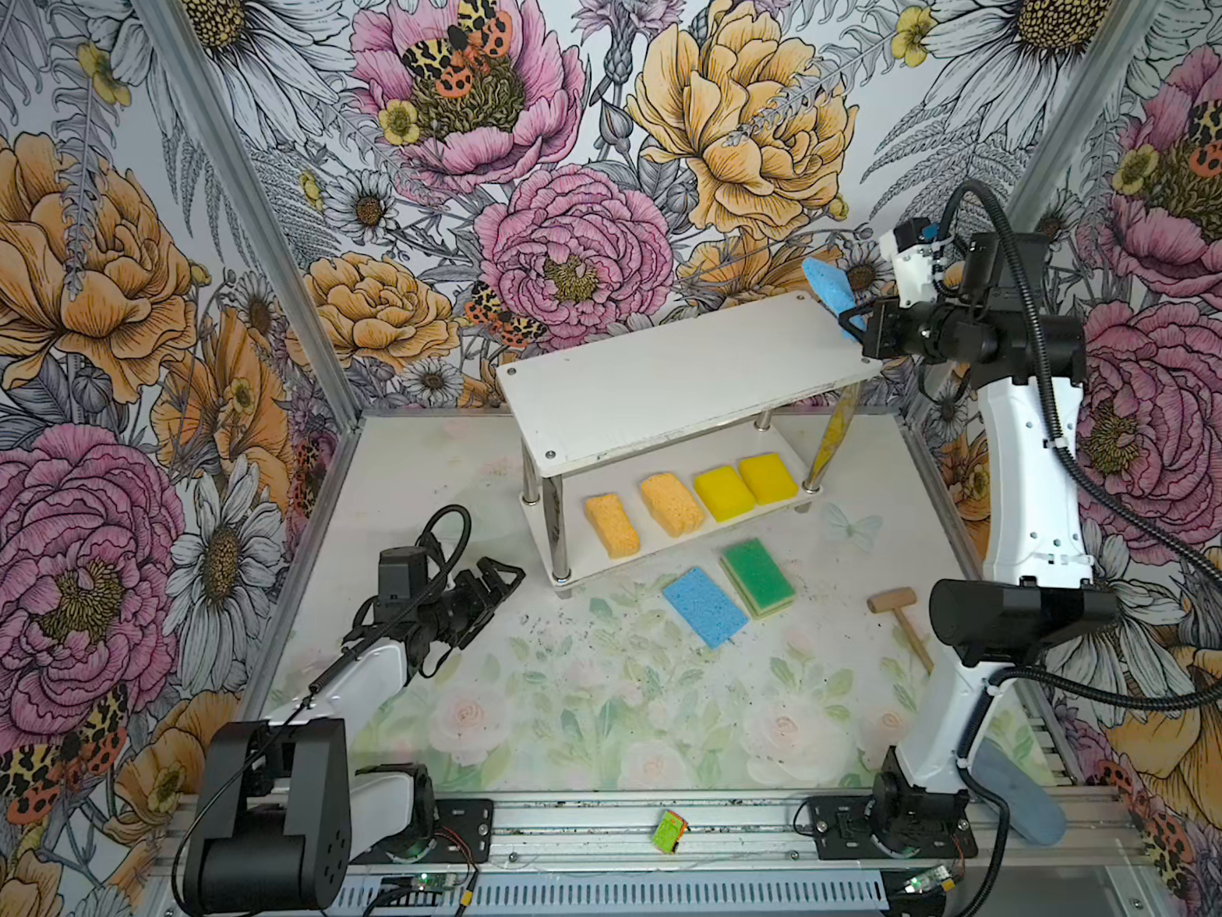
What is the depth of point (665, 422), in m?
0.749
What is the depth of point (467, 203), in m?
0.950
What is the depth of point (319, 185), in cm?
92.5
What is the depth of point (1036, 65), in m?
0.814
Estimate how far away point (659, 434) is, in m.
0.735
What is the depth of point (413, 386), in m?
1.243
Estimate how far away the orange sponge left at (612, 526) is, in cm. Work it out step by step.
Physical size: about 12.3 cm
Edges: (595, 493), (630, 558)
Size in the image = sqrt((630 - 595)^2 + (558 - 493)^2) = 74 px
Focal length: about 590 px
Depth = focal length * physical size / size in the image = 590 * 12.3 / 74 = 98.1 cm
